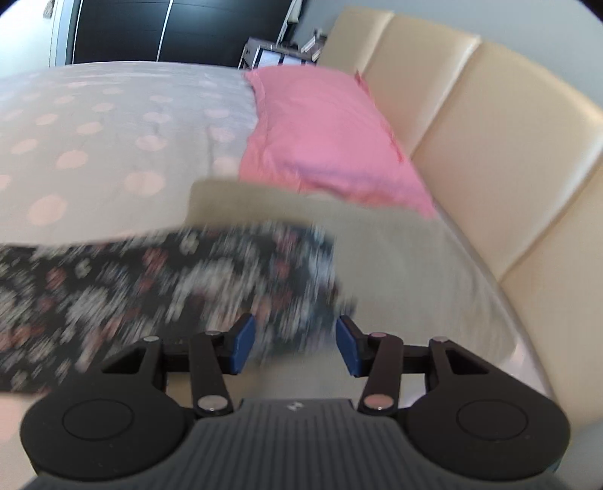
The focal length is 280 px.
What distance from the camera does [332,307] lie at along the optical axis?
25.2cm

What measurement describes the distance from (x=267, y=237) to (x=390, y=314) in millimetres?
151

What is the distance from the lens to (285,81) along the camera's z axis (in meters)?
0.697

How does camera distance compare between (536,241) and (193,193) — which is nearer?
(193,193)

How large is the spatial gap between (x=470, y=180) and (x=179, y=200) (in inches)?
26.21

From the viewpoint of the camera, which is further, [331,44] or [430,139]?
[331,44]

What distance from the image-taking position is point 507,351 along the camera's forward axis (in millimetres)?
341

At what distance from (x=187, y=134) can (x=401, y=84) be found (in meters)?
0.711

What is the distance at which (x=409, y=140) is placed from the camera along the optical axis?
784 millimetres

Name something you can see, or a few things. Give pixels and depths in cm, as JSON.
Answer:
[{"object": "folded beige garment", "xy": [377, 241], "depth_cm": 34.5}, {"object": "pink pillow", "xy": [320, 140], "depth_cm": 53.3}, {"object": "cream padded headboard", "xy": [490, 132], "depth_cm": 53.6}]

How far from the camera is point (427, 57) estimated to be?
0.663 m

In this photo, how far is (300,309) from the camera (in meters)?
0.239

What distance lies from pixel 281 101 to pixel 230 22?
163.3cm

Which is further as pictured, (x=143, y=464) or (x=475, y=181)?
(x=475, y=181)

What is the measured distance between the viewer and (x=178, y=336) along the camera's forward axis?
0.640ft

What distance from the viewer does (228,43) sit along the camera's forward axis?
162.1 centimetres

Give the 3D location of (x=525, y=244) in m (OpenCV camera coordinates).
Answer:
(0.511, -0.017, 0.477)

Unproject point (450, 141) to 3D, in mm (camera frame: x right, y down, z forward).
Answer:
(425, -304, 650)
